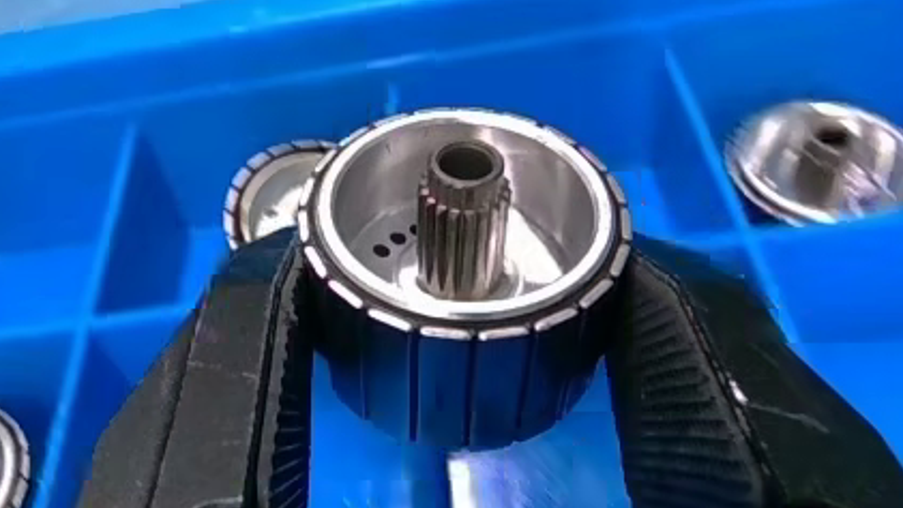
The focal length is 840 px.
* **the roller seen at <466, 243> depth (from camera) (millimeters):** 83
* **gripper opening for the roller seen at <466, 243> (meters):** 0.030
